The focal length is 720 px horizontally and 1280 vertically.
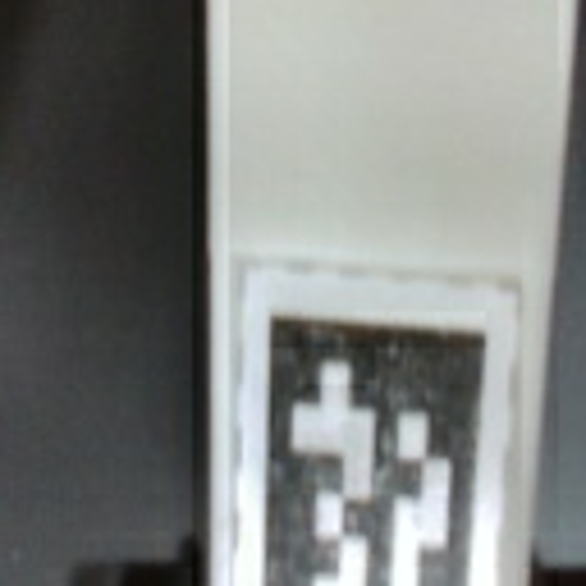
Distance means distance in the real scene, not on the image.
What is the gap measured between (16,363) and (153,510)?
22mm

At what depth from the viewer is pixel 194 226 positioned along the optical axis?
3.74 inches

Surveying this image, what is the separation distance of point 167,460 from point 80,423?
0.012 metres

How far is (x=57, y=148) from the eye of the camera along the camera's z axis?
9.3 cm

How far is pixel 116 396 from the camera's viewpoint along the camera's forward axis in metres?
0.100

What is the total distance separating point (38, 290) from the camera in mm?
97

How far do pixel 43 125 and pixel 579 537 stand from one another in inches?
3.14

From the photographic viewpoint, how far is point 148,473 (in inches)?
4.01

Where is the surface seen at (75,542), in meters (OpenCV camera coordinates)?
(-0.031, 0.020, 0.104)

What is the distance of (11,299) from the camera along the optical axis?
0.097 meters

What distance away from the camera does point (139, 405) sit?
0.100m

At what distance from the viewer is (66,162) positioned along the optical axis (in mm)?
93

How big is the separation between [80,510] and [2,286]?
0.021 m

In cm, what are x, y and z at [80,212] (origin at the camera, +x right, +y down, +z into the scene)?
(-2.8, -0.6, 9.5)

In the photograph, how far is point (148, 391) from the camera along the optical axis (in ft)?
0.326

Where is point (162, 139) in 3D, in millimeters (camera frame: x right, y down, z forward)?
(-17, -11, 93)

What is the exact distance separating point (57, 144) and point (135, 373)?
0.78 inches
